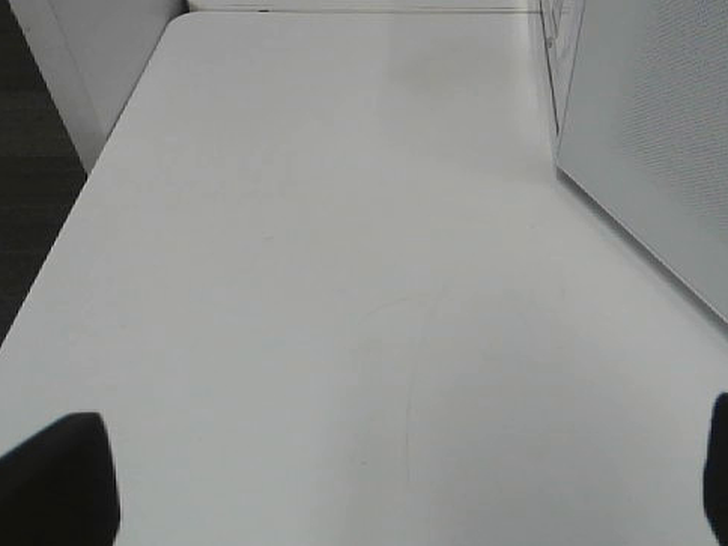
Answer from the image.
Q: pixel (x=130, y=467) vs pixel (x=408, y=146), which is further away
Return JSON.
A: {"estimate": "pixel (x=408, y=146)"}
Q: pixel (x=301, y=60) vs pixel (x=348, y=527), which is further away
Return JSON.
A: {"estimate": "pixel (x=301, y=60)"}
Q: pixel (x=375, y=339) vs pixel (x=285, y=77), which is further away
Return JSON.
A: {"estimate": "pixel (x=285, y=77)"}
